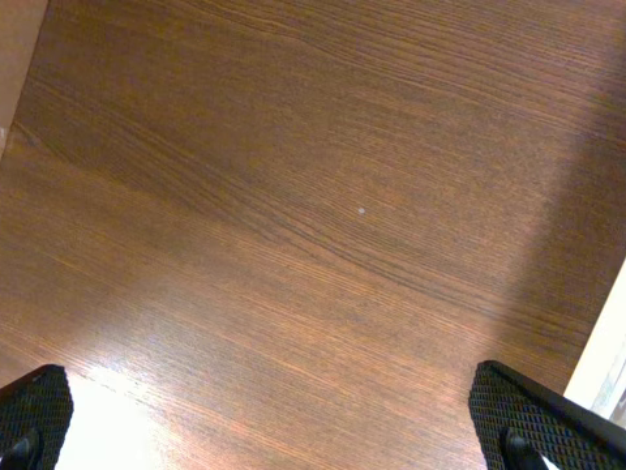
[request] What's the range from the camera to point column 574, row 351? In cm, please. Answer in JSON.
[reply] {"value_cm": 35.9}
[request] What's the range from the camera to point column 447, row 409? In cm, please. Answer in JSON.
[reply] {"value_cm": 37.0}
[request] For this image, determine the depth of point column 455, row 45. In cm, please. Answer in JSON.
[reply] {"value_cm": 36.4}
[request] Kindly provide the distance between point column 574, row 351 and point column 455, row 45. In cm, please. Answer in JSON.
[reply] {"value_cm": 26.9}
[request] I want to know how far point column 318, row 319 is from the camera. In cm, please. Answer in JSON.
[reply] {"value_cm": 38.0}
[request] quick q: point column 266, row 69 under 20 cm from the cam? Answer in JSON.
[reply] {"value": false}
